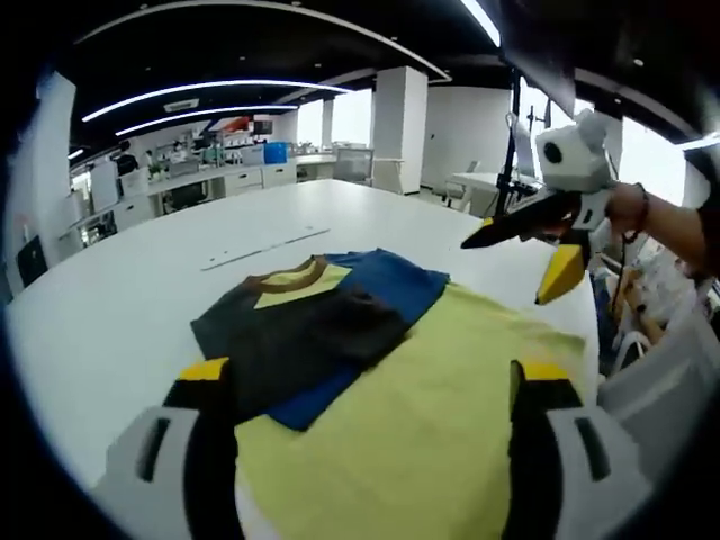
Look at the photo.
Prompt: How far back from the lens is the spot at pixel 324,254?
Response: 41.1 centimetres.

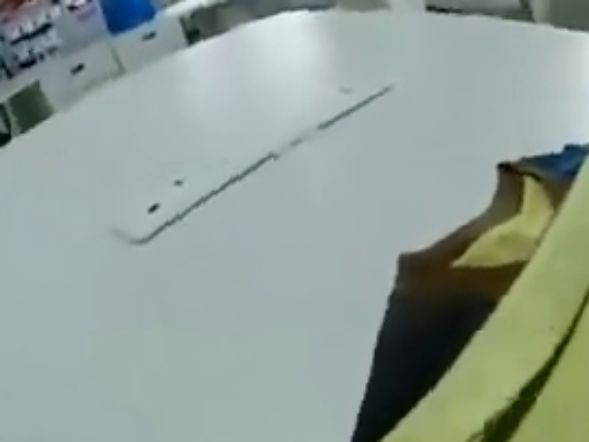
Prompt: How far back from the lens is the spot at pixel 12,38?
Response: 475.9 centimetres.

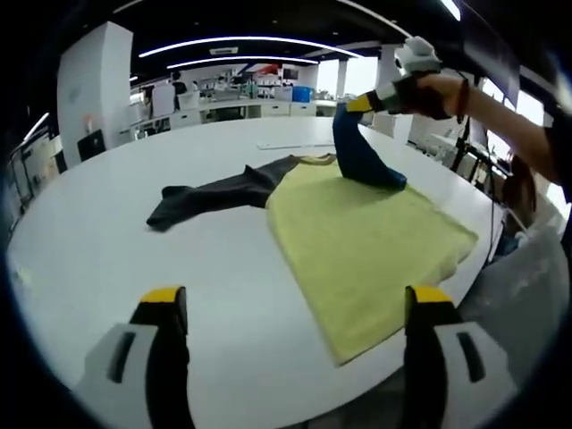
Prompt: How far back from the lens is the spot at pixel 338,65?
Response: 515.1 centimetres.

